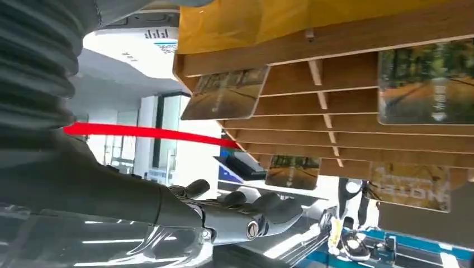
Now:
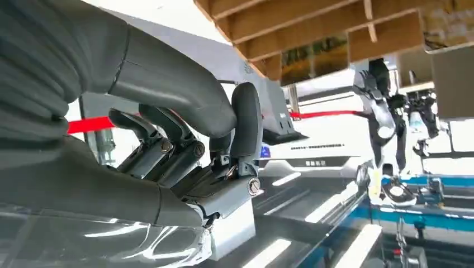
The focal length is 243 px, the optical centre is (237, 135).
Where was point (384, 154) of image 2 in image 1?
[347, 208]
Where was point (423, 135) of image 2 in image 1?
hidden
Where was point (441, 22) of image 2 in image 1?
[380, 177]
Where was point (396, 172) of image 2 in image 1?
[356, 226]
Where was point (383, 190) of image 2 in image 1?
[342, 241]
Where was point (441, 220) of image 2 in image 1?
out of view
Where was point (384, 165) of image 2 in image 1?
[346, 218]
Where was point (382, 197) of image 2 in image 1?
[339, 248]
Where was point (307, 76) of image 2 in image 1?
[286, 185]
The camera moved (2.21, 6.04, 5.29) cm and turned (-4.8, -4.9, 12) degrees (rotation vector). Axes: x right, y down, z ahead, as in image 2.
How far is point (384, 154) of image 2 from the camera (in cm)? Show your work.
Match in image 1: (347, 208)
Lens distortion: small
Corrected for the turn = (347, 208) rotated by (4.8, 4.9, -12) degrees = (382, 162)
Parallax in y = 162 − 154 = 8 px, too small to triangulate
Estimated depth ≈ 172.5 cm
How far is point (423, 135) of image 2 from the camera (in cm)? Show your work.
Match in image 1: hidden, so can't triangulate
Estimated depth ≈ 360.7 cm
